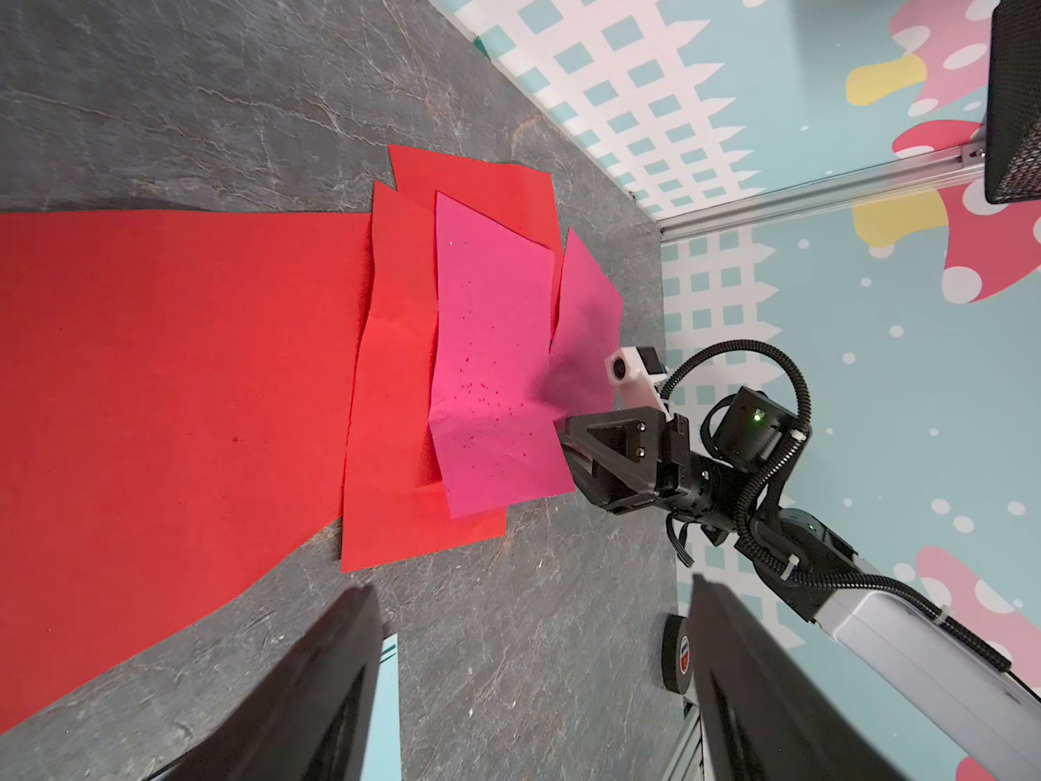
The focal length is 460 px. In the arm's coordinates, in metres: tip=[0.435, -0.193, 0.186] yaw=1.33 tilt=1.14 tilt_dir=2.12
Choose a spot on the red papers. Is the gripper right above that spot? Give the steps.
Red papers: at (108, 396)
Where the gripper would land: (180, 547)
Offset right in the picture ≈ -0.030 m
Offset up in the picture ≈ 0.052 m
Picture right, in the arm's axes = (cos(yaw), sin(yaw)) = (cos(1.33), sin(1.33)) = (0.238, 0.971)
Picture up, in the arm's axes = (-sin(yaw), cos(yaw)) = (-0.971, 0.238)
Move = offset right · picture right + offset up · picture up = -0.030 · (0.238, 0.971) + 0.052 · (-0.971, 0.238) = (-0.058, -0.017) m
Goal = tip + move = (0.435, -0.193) + (-0.058, -0.017) = (0.377, -0.210) m
Distance to move = √((-0.058)² + (-0.017)²) = 0.060 m
Lined up (within 0.02 m)? 0.060 ≥ 0.02, so no
